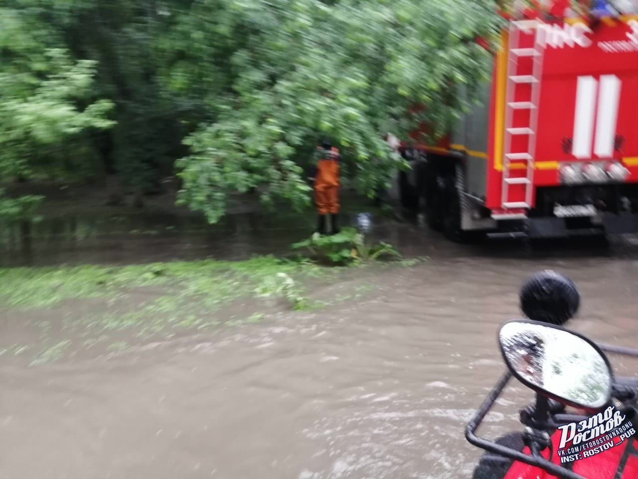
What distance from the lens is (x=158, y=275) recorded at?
7.00 m

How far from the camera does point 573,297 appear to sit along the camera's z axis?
1.75 meters

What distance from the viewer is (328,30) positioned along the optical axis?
20.3ft

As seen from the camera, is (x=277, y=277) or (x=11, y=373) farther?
(x=277, y=277)

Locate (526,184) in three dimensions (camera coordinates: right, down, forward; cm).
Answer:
(235, -62, 669)

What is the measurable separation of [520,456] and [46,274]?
663 cm

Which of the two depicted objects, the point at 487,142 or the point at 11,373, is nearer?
the point at 11,373

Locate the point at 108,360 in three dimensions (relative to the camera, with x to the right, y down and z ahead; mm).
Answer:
(-1693, 976, 4754)

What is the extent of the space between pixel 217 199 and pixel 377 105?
2125 millimetres

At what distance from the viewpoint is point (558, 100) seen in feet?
21.6

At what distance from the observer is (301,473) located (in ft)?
11.0

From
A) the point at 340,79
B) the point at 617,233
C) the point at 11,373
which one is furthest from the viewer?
the point at 617,233

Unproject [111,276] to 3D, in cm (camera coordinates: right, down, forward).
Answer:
(-244, 44, 695)

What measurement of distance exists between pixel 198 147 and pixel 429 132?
10.2 feet

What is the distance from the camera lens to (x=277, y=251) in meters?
8.29

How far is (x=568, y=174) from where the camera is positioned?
264 inches

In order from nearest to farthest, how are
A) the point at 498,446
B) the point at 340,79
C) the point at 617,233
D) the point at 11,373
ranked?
1. the point at 498,446
2. the point at 11,373
3. the point at 340,79
4. the point at 617,233

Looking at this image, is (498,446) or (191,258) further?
(191,258)

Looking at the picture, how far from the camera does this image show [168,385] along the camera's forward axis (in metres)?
4.34

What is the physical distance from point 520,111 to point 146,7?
4.49m

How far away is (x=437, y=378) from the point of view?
4457mm

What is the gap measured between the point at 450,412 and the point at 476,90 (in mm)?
4281

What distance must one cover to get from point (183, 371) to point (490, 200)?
158 inches
